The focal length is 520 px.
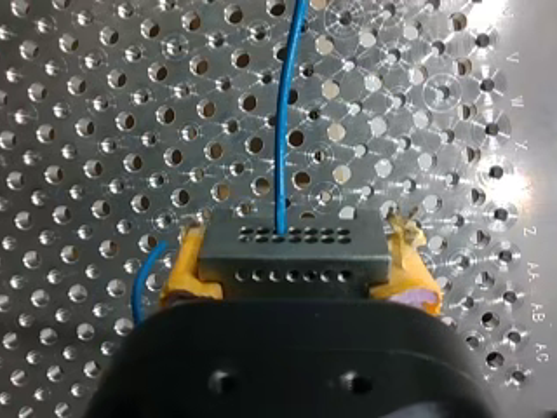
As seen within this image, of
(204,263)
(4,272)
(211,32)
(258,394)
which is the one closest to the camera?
(258,394)

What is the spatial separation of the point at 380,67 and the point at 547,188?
3.83 inches

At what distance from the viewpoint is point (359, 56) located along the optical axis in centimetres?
24.4

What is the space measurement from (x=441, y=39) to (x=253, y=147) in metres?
0.101

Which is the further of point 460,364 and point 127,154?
point 127,154

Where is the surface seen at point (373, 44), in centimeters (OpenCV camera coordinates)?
(4.4, -7.7, 24.4)

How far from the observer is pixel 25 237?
267mm

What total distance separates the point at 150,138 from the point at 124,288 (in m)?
0.077

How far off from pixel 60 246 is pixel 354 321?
0.727ft

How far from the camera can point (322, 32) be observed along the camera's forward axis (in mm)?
245

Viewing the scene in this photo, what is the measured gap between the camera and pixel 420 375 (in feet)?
0.235

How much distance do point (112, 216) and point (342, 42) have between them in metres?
0.140

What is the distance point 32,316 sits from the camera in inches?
10.69

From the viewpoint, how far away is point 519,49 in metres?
0.238

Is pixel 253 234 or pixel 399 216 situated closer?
pixel 253 234

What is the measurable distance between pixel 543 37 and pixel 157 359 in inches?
9.22

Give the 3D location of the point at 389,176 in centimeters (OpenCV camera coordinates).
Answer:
(5.3, -1.5, 24.9)

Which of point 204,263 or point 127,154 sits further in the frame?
point 127,154

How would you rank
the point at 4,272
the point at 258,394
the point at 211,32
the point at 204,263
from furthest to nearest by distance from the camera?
the point at 4,272
the point at 211,32
the point at 204,263
the point at 258,394

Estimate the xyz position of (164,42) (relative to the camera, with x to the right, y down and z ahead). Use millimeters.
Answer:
(-54, -79, 251)

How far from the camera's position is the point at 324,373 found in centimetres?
7.3

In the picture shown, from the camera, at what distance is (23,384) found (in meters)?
0.276

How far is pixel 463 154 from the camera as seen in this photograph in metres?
0.245
